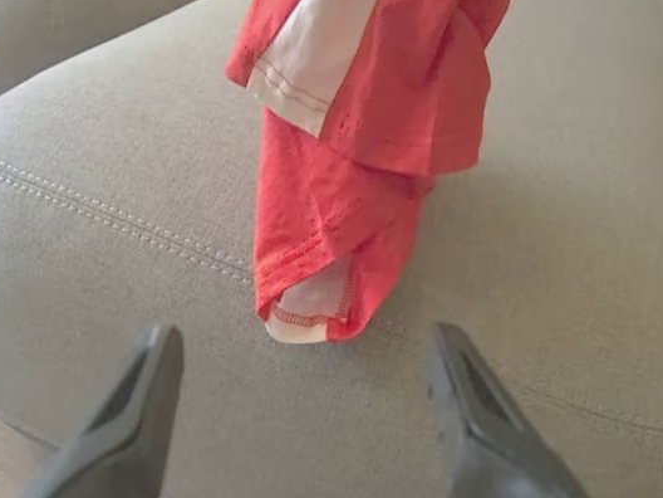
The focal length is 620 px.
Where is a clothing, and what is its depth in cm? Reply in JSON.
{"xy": [378, 9], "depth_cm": 24.4}
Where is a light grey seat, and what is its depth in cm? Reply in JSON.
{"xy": [93, 189], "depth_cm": 36.7}
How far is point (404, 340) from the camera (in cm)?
32.7
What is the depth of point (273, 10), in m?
0.254
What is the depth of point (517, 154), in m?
0.427
